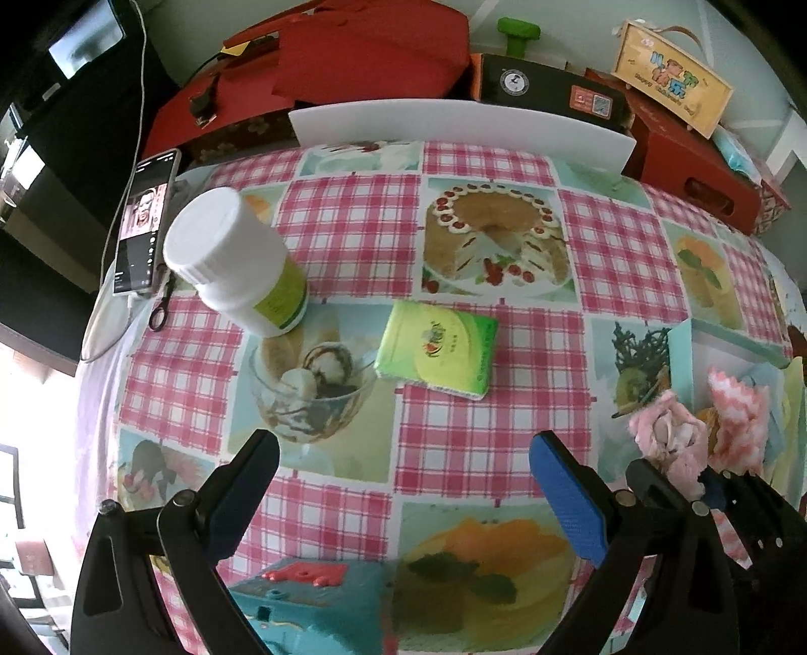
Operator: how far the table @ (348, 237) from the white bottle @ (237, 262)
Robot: 11.5 cm
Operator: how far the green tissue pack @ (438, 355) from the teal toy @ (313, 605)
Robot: 13.9 cm
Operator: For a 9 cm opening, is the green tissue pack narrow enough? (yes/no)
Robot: Yes
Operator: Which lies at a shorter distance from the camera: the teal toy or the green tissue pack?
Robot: The teal toy
